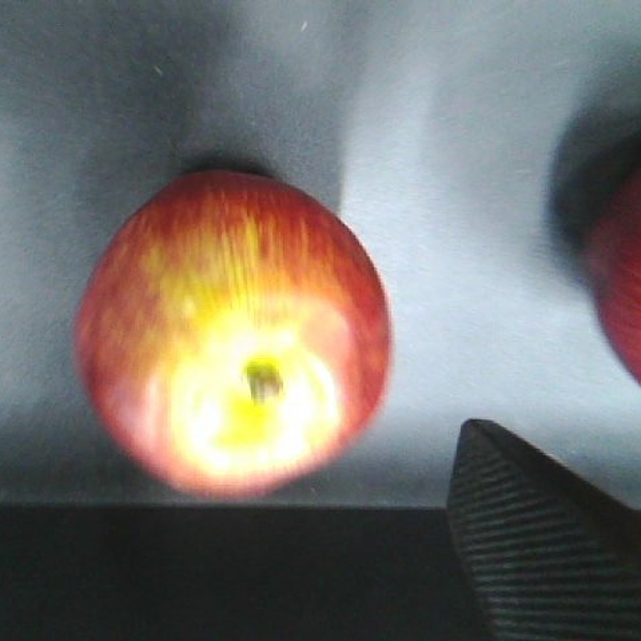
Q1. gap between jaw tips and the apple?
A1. 2.5 centimeters

